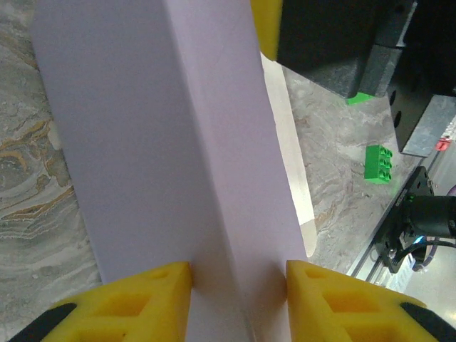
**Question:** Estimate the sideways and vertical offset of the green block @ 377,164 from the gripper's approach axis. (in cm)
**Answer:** 19.5 centimeters to the right, then 8.3 centimeters down.

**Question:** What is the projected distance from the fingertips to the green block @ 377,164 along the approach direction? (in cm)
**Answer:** Approx. 28.0 centimeters.

